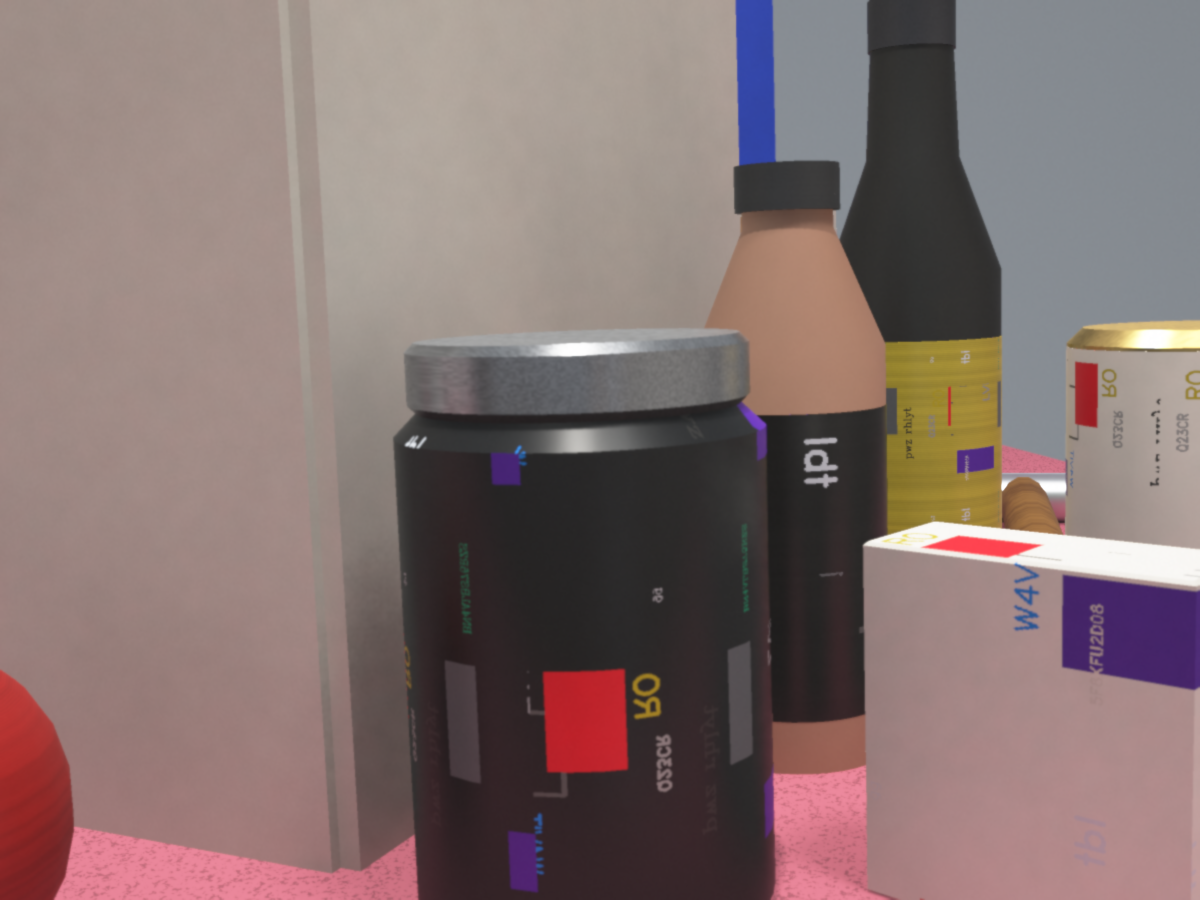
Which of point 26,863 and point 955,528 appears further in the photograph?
point 955,528

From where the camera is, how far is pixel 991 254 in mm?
472

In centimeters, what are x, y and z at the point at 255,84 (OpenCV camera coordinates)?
(-7.8, -8.3, 31.4)

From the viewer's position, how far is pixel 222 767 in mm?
344

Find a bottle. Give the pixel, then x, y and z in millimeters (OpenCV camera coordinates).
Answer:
[811, 449], at (57, 0, 376)

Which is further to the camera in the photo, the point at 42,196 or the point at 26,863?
the point at 42,196

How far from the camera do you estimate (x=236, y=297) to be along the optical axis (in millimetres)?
323

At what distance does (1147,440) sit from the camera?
13.55 inches

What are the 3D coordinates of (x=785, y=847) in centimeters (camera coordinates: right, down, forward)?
(4.5, 9.7, 33.9)

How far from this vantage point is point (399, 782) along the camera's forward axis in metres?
0.348

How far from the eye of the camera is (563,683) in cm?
26.5

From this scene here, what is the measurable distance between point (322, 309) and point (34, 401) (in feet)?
0.301

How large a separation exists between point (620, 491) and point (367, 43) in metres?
0.138

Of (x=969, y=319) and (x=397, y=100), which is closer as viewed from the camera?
(x=397, y=100)

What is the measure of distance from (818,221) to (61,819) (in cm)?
24.3

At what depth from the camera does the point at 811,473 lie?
377mm

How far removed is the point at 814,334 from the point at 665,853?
0.158 meters

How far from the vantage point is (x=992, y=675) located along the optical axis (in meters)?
0.285
